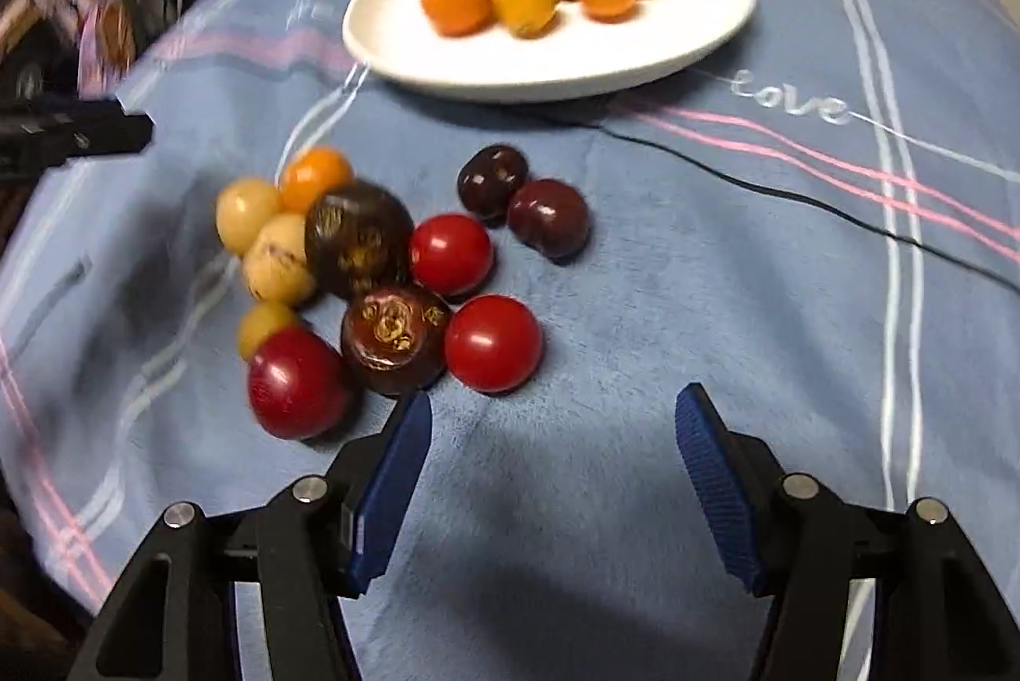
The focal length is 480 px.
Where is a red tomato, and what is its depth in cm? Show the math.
Position in the image: (495, 341)
Opposite edges: (458, 379), (527, 309)
Size in the image = sqrt((527 - 458)^2 + (379 - 309)^2) = 98 px
Real size ≈ 3.2 cm
Distance = focal length * real size / size in the image = 480 * 3.2 / 98 = 15.7 cm
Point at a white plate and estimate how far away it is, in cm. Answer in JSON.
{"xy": [707, 3], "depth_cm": 24.9}
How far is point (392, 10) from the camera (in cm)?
27.8
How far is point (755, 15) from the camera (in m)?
0.258
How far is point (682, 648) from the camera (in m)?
0.110
